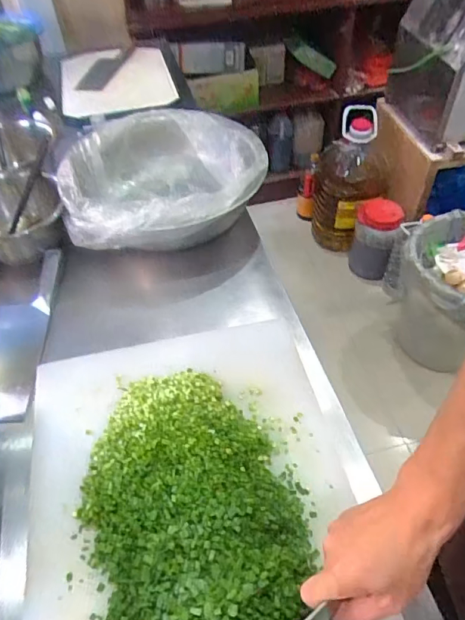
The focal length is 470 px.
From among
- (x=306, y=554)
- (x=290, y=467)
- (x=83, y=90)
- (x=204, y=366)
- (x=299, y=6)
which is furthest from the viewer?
(x=299, y=6)

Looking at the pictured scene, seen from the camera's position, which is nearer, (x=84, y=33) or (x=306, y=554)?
(x=306, y=554)

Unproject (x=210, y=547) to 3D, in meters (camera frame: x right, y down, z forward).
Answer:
(-0.022, 0.230, 0.454)

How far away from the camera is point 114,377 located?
62.9 centimetres

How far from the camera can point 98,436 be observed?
574 mm

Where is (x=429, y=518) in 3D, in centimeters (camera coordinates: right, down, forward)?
(15.5, 16.4, 37.0)

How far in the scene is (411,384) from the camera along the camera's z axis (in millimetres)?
1402

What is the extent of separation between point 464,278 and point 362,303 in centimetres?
34.3

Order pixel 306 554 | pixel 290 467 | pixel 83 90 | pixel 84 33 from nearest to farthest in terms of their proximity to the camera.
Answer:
1. pixel 306 554
2. pixel 290 467
3. pixel 83 90
4. pixel 84 33

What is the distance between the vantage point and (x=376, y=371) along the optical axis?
1.426 meters

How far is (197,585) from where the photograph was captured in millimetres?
439

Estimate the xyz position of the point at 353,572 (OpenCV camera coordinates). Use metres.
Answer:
(0.097, 0.210, 0.376)

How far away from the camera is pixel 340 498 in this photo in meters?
0.524

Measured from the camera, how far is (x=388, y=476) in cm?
124.0

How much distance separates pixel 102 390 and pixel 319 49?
1.437 meters

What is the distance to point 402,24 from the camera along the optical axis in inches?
49.93

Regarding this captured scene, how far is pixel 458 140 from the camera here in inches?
51.98

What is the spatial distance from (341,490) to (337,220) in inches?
47.24

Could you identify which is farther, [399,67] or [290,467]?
[399,67]

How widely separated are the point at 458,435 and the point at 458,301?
0.882 metres

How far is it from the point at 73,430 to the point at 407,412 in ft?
3.466

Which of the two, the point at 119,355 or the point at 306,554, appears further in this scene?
the point at 119,355

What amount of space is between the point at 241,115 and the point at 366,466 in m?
1.343
